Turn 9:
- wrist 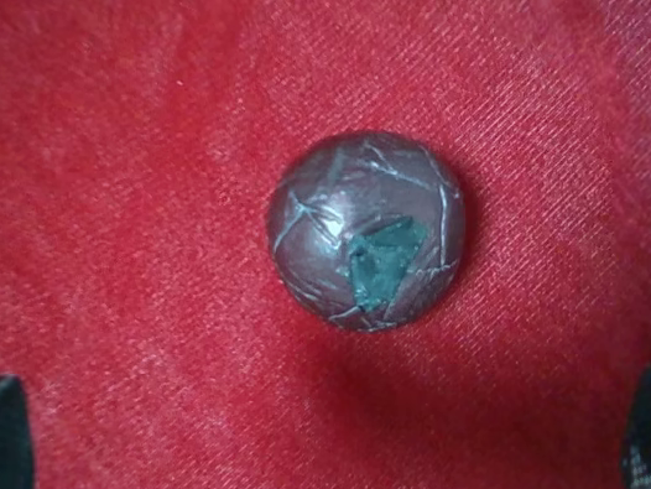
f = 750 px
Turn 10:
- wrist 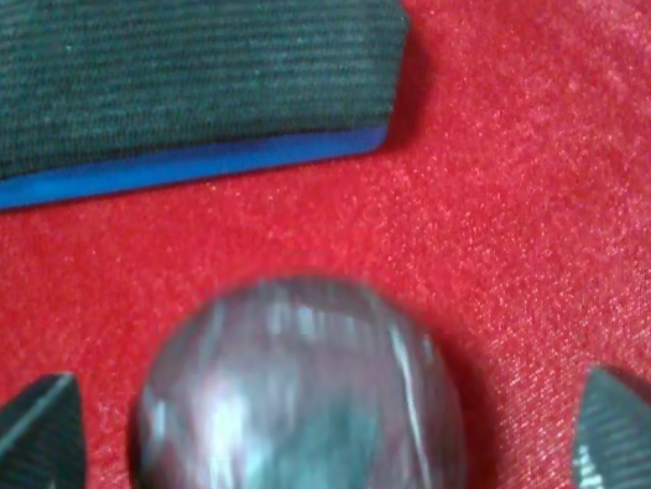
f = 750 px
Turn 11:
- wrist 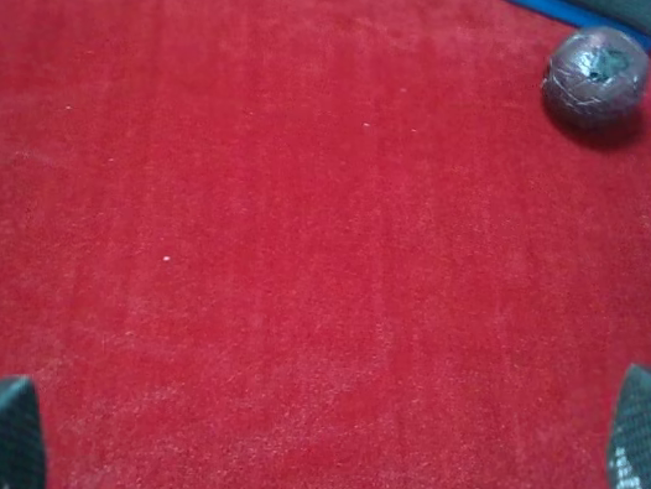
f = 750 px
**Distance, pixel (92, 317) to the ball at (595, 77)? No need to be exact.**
roughly 31 cm

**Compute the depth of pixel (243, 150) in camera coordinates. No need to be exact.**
roughly 43 cm

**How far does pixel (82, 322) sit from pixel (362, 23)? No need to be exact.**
roughly 28 cm

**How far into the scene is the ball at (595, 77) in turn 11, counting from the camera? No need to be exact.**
roughly 44 cm

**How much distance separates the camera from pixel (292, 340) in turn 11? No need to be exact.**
roughly 36 cm

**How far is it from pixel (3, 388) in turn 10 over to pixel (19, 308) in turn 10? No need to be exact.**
roughly 2 cm

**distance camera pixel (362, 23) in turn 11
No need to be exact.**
roughly 51 cm

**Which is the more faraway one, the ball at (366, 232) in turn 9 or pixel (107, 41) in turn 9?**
pixel (107, 41) in turn 9

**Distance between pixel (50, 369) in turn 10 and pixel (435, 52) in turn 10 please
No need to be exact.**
roughly 12 cm

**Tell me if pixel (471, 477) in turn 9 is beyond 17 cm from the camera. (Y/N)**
Y

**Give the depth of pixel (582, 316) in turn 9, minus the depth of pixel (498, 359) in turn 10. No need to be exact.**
6 cm

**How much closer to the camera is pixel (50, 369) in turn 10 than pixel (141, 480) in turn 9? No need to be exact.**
4 cm

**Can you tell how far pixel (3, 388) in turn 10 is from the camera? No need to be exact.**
roughly 17 cm

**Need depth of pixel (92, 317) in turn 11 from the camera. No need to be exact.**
roughly 35 cm

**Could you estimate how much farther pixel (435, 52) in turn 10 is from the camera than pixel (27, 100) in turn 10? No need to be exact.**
roughly 3 cm

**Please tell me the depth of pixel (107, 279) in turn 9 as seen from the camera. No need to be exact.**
roughly 22 cm

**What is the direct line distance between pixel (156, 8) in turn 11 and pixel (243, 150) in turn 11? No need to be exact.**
roughly 13 cm

